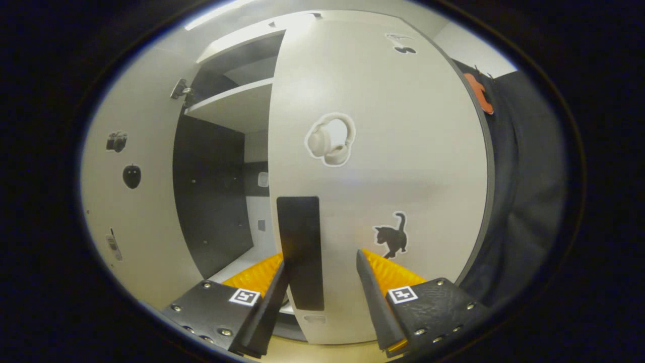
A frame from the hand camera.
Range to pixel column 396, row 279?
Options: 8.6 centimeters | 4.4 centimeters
8.6 centimeters
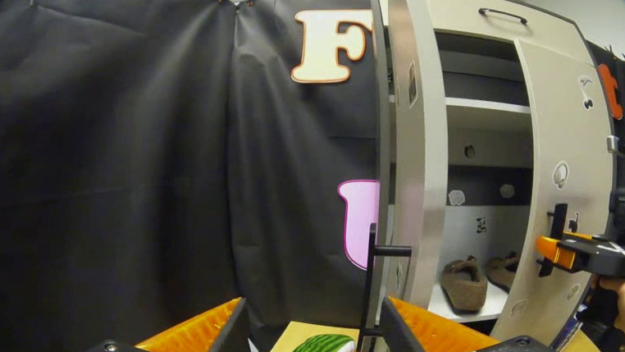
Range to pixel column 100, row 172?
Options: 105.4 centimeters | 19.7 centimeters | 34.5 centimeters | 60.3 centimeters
34.5 centimeters
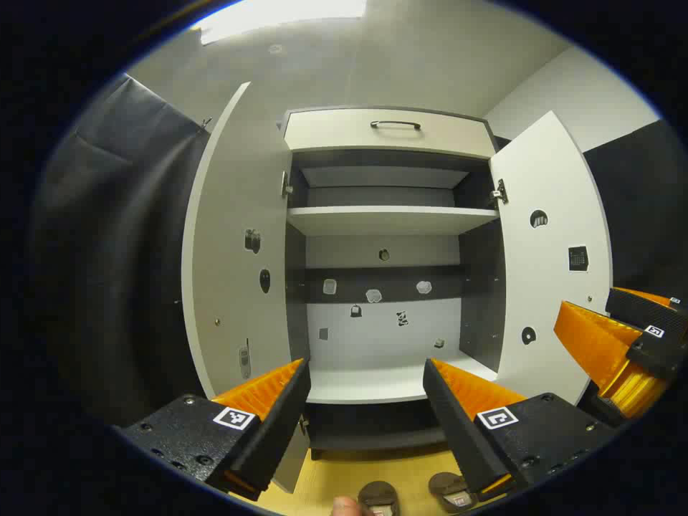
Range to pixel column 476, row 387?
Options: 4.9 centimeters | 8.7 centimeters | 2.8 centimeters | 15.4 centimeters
8.7 centimeters
